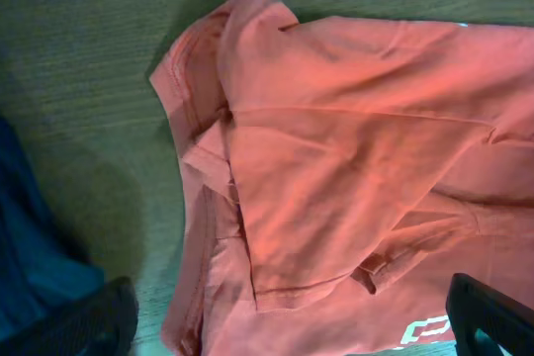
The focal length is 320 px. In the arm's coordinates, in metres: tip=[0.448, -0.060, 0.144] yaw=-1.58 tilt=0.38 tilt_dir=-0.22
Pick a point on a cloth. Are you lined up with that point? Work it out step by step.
Cloth: at (394, 142)
Where the gripper would land: (277, 209)
Error right in the image ≈ 0.087 m
Error up in the image ≈ 0.049 m
Image right, in the arm's axes = (cos(yaw), sin(yaw)) = (cos(-1.58), sin(-1.58)) = (-0.009, -1.000)
Image up, in the arm's axes = (-sin(yaw), cos(yaw)) = (1.000, -0.009)
Move = error right × image right + error up × image up = 0.087 × (-0.009, -1.000) + 0.049 × (1.000, -0.009) = (0.048, -0.087) m
New position = tip + move = (0.448, -0.060) + (0.048, -0.087) = (0.496, -0.147) m
Distance to move = √(0.048² + (-0.087)²) = 0.099 m
Lined up (within 0.02 m)? 0.099 ≥ 0.02, so no
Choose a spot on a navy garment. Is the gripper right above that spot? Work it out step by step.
Navy garment: at (33, 278)
Where the gripper would land: (277, 209)
Error right in the image ≈ -0.156 m
Error up in the image ≈ -0.038 m
Image right, in the arm's axes = (cos(yaw), sin(yaw)) = (cos(-1.58), sin(-1.58)) = (-0.009, -1.000)
Image up, in the arm's axes = (-sin(yaw), cos(yaw)) = (1.000, -0.009)
Move = error right × image right + error up × image up = -0.156 × (-0.009, -1.000) + (-0.038) × (1.000, -0.009) = (-0.037, 0.156) m
New position = tip + move = (0.448, -0.060) + (-0.037, 0.156) = (0.411, 0.096) m
Distance to move = √((-0.037)² + 0.156²) = 0.160 m
Lined up (within 0.02 m)? 0.160 ≥ 0.02, so no
